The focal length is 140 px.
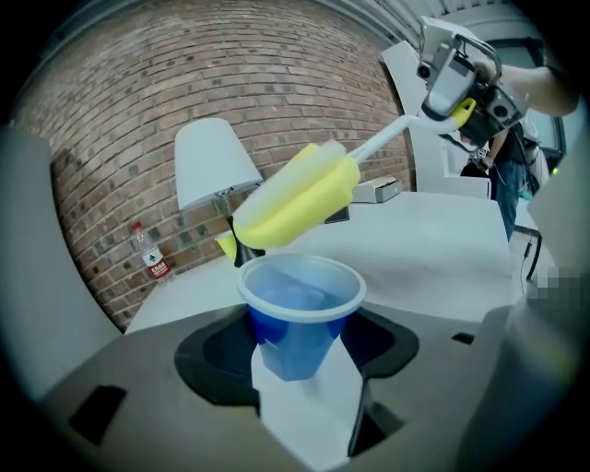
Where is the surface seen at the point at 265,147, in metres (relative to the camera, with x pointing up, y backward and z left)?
(0.319, -0.459, 0.114)

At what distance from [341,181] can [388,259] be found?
234 millimetres

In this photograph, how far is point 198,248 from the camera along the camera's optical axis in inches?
16.94

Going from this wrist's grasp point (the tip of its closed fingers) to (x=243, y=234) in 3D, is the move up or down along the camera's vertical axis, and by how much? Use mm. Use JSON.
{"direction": "up", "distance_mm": 53}

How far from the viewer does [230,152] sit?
24.5cm

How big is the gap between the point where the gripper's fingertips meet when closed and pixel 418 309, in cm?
15.1

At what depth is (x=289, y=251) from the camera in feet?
1.230

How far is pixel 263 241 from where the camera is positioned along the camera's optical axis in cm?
8.0

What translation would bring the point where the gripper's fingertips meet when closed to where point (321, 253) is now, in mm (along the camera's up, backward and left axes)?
(7, -212, -51)

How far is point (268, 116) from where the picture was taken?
1.425ft

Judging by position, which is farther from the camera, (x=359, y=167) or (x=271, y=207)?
(x=359, y=167)

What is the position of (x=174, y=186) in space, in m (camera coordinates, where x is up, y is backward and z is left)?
(0.152, -0.355, 0.393)

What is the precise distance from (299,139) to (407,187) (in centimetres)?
108.9

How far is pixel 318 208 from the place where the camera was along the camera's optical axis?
0.073 metres

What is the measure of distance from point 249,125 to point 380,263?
57.9cm

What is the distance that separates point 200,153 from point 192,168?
3.3cm

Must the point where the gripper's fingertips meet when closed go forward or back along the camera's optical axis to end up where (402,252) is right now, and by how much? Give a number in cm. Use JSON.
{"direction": "forward", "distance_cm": 12.5}

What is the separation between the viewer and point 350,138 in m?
0.623

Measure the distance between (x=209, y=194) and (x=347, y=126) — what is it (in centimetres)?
74.5

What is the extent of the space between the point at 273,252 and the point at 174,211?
35.8cm

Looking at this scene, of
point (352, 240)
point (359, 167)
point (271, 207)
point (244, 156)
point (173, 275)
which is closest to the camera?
point (271, 207)

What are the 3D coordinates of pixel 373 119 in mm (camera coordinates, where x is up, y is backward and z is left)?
(734, -676, -498)

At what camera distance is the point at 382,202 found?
0.548m

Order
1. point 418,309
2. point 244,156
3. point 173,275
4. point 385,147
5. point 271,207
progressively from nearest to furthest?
1. point 271,207
2. point 418,309
3. point 244,156
4. point 173,275
5. point 385,147

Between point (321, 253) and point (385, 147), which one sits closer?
point (321, 253)

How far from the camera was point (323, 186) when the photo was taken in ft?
0.229

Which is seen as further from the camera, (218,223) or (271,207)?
(218,223)
